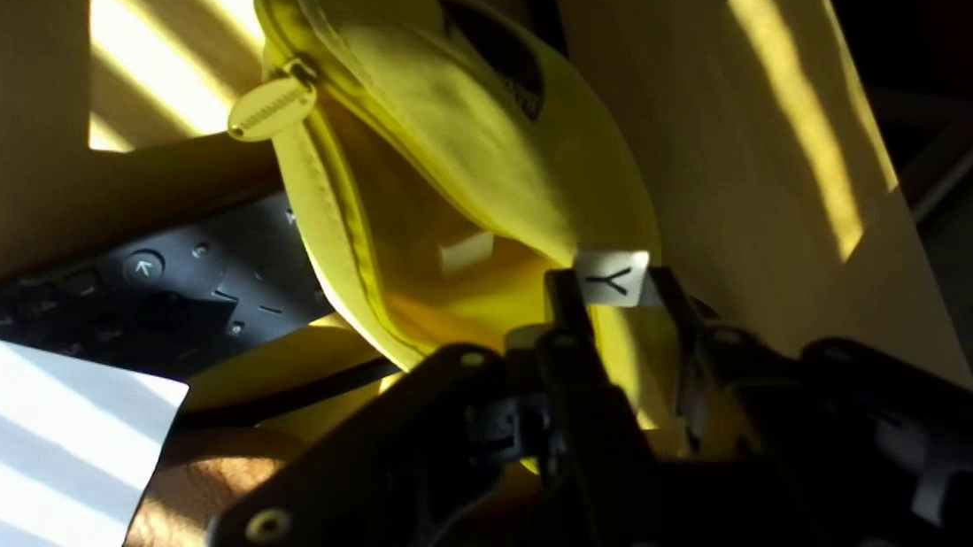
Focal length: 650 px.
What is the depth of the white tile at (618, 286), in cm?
17.4
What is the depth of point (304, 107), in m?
0.16
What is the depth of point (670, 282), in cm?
15.6
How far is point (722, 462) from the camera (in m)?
0.10
